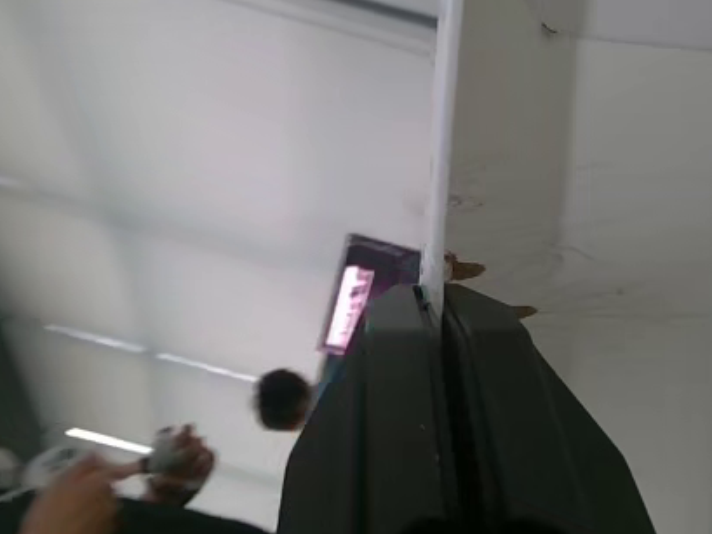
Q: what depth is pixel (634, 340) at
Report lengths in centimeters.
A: approx. 12.2cm
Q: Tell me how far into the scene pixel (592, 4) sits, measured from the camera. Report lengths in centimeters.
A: approx. 11.9cm
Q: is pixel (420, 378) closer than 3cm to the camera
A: no
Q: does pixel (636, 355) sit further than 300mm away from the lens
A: no
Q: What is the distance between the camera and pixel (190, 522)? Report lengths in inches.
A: approx. 35.1in
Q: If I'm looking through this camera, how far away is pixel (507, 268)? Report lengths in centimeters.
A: approx. 11.6cm
